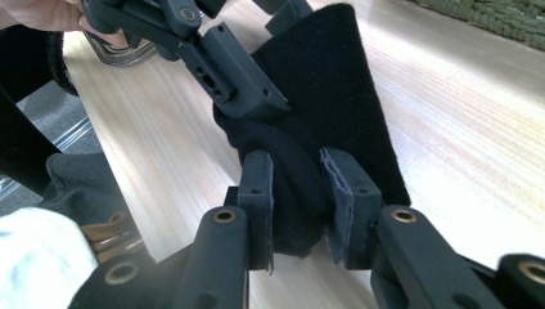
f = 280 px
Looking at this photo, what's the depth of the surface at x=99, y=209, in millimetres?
Approximately 249 millimetres.
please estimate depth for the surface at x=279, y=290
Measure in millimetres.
Approximately 110 millimetres.
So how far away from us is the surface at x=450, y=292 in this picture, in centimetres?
Approximately 4.5 centimetres.
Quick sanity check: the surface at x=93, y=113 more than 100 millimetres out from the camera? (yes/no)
Yes.
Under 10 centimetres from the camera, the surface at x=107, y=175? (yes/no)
No.
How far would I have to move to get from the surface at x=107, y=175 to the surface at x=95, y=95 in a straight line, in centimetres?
Approximately 8.8 centimetres.
